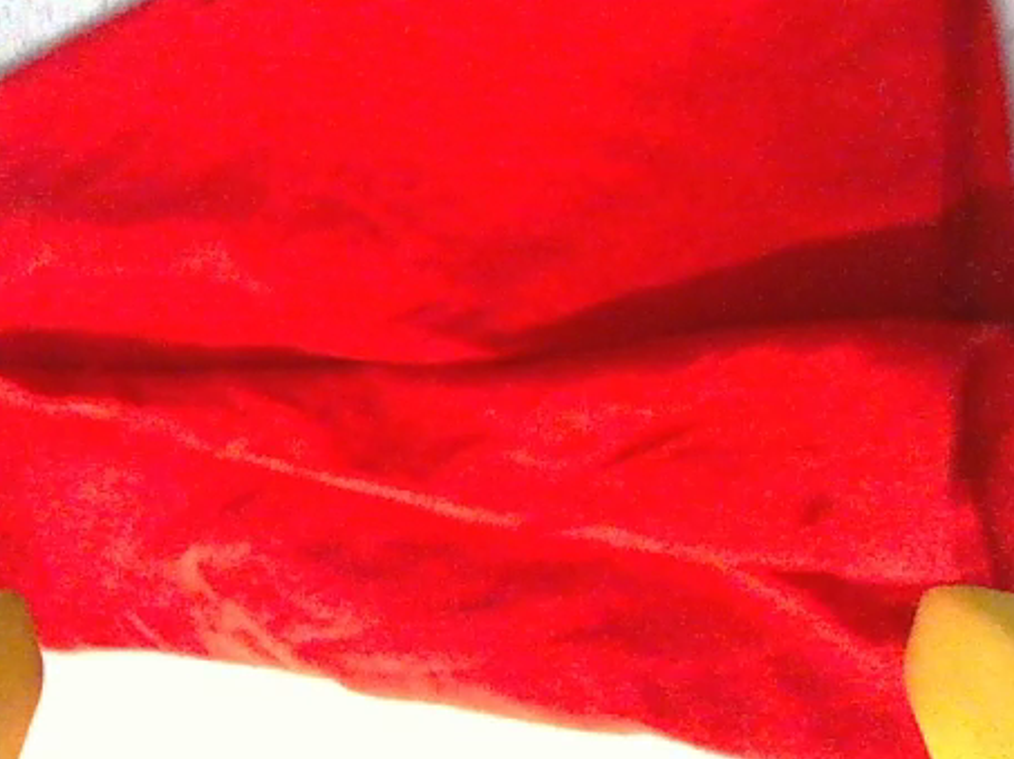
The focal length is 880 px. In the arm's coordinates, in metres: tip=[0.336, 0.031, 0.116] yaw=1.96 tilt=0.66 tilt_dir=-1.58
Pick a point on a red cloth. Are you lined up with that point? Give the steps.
Red cloth: pixel (491, 301)
Going straight down, the gripper lands at: (737, 415)
Error right in the image ≈ -0.062 m
Error up in the image ≈ 0.013 m
Image right, in the arm's axes = (cos(yaw), sin(yaw)) = (cos(1.96), sin(1.96)) = (-0.379, 0.925)
Image up, in the arm's axes = (-sin(yaw), cos(yaw)) = (-0.925, -0.379)
Move = error right · image right + error up · image up = -0.062 · (-0.379, 0.925) + 0.013 · (-0.925, -0.379) = (0.011, -0.062) m
Goal = tip + move = (0.336, 0.031) + (0.011, -0.062) = (0.347, -0.031) m
Length of the move = √(0.011² + (-0.062)²) = 0.063 m
Lined up (within 0.02 m)? 0.063 ≥ 0.02, so no
